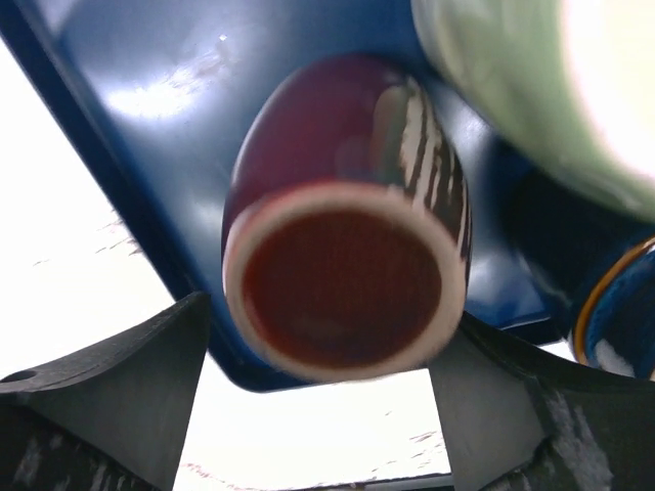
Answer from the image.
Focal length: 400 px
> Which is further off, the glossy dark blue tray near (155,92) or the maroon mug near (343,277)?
the glossy dark blue tray
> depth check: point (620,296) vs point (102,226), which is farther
point (102,226)
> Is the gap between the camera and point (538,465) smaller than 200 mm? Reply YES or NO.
YES
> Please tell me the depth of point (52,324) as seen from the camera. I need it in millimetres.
204 mm
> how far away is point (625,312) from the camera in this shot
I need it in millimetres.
88 mm
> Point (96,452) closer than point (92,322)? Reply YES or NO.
YES
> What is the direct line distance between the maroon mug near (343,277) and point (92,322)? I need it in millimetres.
170 mm
